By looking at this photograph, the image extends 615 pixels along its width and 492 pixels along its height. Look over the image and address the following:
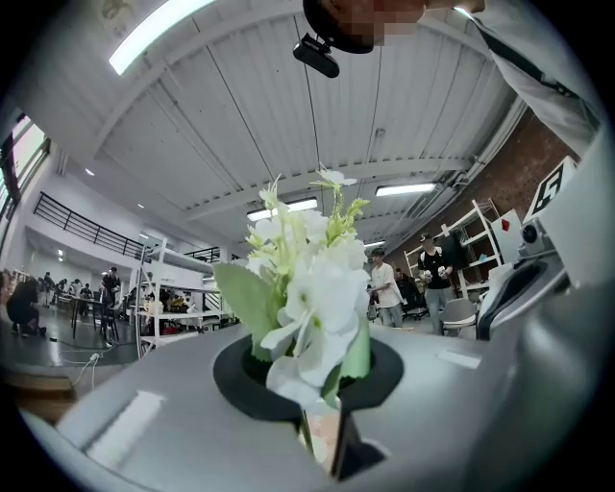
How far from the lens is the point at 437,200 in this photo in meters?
2.905

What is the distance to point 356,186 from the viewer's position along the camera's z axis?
2.554 metres

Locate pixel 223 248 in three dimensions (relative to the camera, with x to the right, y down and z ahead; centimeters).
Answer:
(-218.1, 9.1, 353.6)

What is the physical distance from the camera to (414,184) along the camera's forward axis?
2046 mm

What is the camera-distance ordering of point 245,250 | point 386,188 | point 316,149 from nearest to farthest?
point 316,149 → point 386,188 → point 245,250

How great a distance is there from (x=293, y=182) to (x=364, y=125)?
126.1 centimetres

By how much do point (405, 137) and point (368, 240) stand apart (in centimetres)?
368.1

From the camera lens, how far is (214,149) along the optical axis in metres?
1.455

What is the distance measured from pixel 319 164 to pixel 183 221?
272.2cm

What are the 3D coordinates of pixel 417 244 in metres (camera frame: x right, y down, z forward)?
(3.869, -0.013, 4.353)

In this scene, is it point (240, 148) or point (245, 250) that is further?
point (245, 250)

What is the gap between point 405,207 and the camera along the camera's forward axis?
11.324 feet

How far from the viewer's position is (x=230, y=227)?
3.291m

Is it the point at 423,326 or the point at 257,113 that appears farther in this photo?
the point at 423,326

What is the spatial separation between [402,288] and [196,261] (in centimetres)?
486.1

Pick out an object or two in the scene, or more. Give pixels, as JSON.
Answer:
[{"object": "white flowers", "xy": [312, 280]}]

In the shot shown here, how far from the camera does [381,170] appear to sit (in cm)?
198.1

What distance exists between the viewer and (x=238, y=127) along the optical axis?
1.280 m
